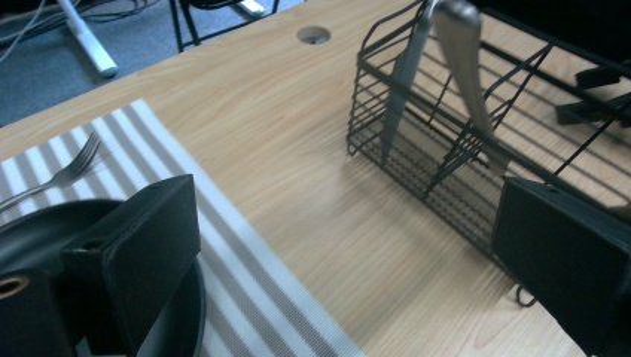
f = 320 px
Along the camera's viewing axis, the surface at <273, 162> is 33.6 cm out.
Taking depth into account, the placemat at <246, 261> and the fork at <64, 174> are 21.0 cm apart.
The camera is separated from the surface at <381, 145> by 30.4 cm.
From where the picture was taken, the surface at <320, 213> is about 30.1 cm away.
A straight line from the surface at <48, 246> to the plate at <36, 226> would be 1.8 cm long.
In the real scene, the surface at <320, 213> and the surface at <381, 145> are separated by 8.6 cm, point to point.
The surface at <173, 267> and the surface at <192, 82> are 38.1 cm apart.
